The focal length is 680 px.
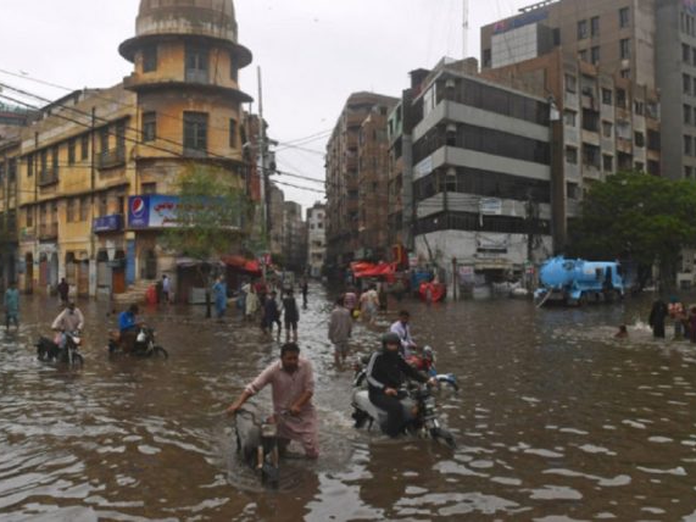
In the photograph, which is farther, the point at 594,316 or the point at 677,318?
the point at 594,316

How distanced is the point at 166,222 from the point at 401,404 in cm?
3342

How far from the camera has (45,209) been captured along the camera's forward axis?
51321 mm

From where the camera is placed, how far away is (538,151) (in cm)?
5674

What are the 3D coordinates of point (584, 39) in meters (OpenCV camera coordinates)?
(24.33, -22.80, 71.47)

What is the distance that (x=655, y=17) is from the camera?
233ft

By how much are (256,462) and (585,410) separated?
5425mm

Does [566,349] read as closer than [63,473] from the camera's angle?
No

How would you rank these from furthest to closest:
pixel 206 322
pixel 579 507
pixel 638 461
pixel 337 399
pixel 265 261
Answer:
pixel 265 261 > pixel 206 322 > pixel 337 399 > pixel 638 461 > pixel 579 507

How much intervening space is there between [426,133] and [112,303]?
27777mm

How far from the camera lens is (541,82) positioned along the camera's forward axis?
58619mm

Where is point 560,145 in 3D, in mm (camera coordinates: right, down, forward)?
(17488, -9512, 57195)

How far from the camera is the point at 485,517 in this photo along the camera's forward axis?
19.0 feet

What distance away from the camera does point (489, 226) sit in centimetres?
5234

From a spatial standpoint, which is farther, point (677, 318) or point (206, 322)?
point (206, 322)

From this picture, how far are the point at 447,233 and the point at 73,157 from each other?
27144 mm

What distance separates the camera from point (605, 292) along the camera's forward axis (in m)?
41.7

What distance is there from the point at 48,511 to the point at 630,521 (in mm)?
4890

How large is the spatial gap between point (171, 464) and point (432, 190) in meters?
46.4

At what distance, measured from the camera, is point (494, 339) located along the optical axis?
20.2 meters

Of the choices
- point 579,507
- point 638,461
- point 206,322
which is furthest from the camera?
point 206,322

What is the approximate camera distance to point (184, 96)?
39818mm

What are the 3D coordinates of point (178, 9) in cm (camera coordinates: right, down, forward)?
(-979, -1453, 3906)
